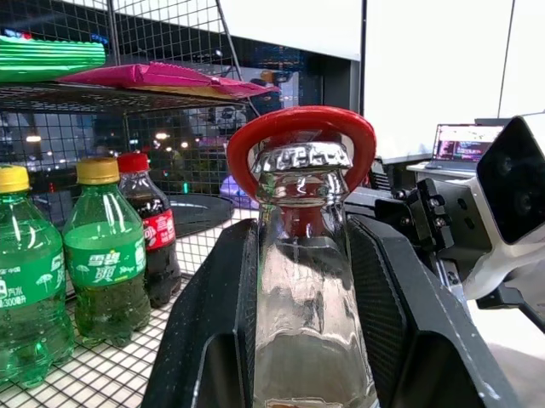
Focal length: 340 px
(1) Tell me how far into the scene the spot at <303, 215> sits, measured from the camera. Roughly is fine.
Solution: 9 cm
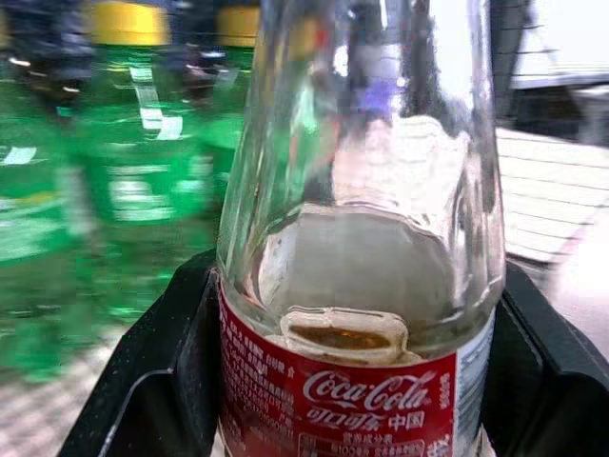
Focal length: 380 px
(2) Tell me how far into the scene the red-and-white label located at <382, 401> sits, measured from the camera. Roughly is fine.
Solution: 6 cm
